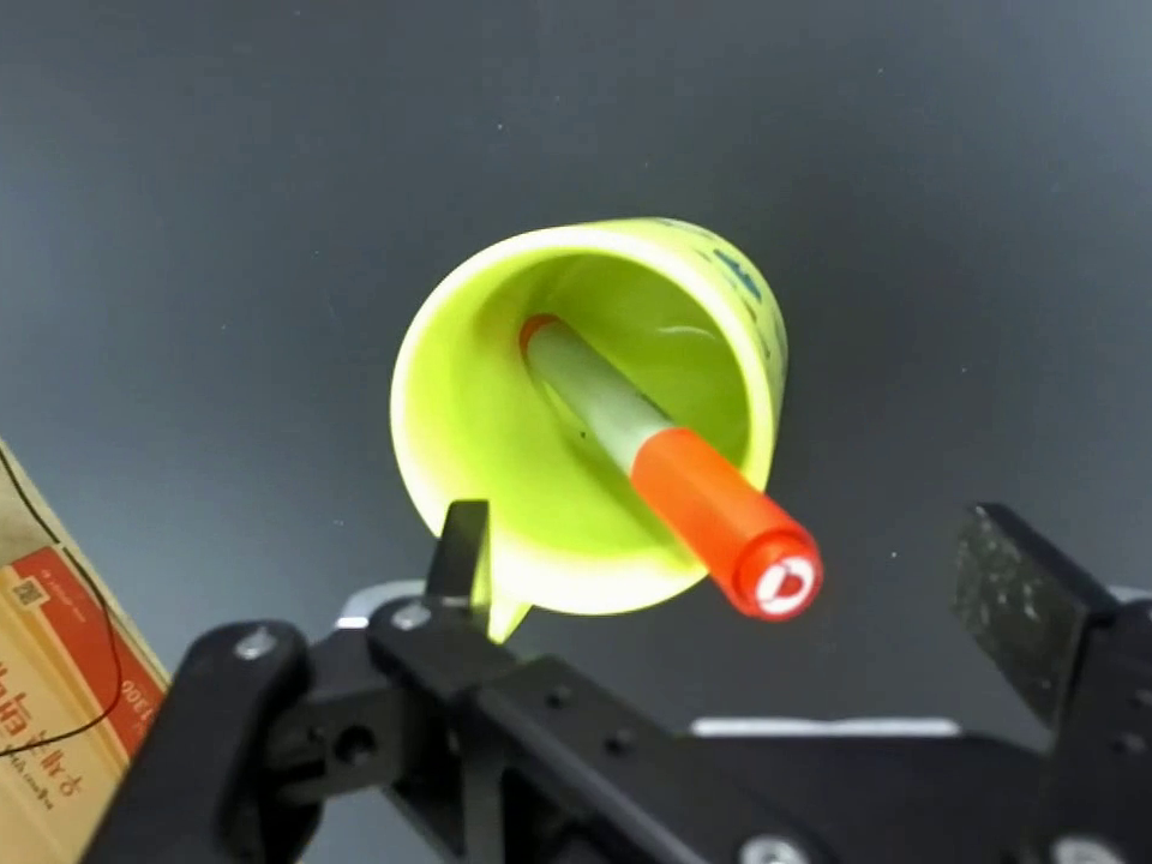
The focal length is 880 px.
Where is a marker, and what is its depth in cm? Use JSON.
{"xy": [748, 541], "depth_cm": 15.4}
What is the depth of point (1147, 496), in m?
0.25
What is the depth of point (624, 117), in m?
0.26
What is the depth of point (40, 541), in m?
1.37
